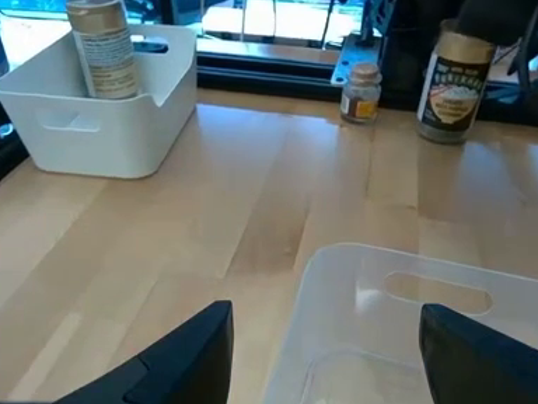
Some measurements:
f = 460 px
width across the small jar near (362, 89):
4 cm
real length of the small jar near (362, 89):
6 cm
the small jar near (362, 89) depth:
49 cm
